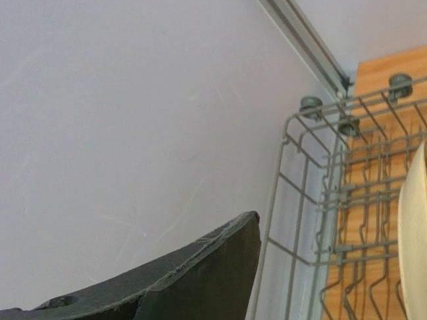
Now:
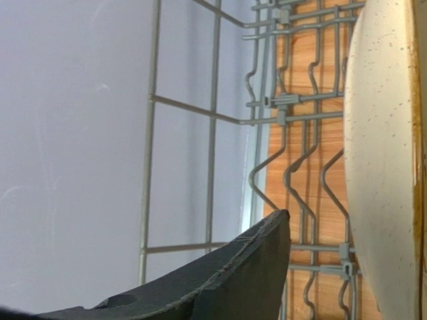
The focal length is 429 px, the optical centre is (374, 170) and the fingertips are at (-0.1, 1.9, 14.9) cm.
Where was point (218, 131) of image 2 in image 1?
[296, 267]
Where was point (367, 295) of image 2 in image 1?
out of view
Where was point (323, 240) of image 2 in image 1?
out of view
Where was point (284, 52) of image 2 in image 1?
[342, 220]
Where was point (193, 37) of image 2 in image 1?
[288, 207]
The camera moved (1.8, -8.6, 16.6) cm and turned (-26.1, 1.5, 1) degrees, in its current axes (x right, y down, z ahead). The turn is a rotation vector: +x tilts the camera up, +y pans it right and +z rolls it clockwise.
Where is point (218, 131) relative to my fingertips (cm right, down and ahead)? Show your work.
In image 1: (296, 267)
Lens distortion: small
Without the rotation = (296, 267) rotated by (26.1, -1.5, -1) degrees = (284, 70)
Shift in x = 284 - 218 = 66 px
Pixels from centre = 284 - 374 = -90 px
Depth = (focal length × move right - pixels from centre × move ahead) / shift = (429 × 1.8 - (-90) × 16.6) / 66 = (772.2 - (-1494)) / 66 = 2266.2 / 66 = 34.3 cm
Right of the camera = (x - centre x) × depth / focal length = (218 - 374) × 34.3 / 429 = -12.5 cm
Down from the camera = (y - centre y) × depth / focal length = (131 - 170) × 34.3 / 429 = -3.1 cm
Offset = (right, down, depth) - fingertips = (-12.5, -3.1, 34.3) - (-0.1, 1.9, 14.9) = (-12.4, -5.0, 19.4) cm
Between the fingers? no
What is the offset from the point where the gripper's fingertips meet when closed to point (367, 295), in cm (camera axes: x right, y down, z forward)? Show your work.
In image 1: out of view, so can't triangulate
Depth ≈ 30.8 cm
Right of the camera = (x - centre x) × depth / focal length = (367 - 374) × 30.8 / 429 = -0.5 cm
Down from the camera = (y - centre y) × depth / focal length = (295 - 170) × 30.8 / 429 = 9.0 cm
Offset = (right, down, depth) - fingertips = (-0.5, 9.0, 30.8) - (-0.1, 1.9, 14.9) = (-0.4, 7.1, 15.9) cm
Between the fingers? no
